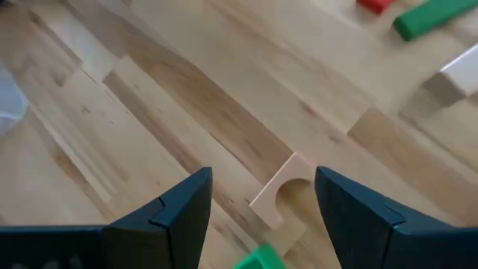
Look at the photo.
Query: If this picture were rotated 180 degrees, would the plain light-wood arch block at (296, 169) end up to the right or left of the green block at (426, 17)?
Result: right
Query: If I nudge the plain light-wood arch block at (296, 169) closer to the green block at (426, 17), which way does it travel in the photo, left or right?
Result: right
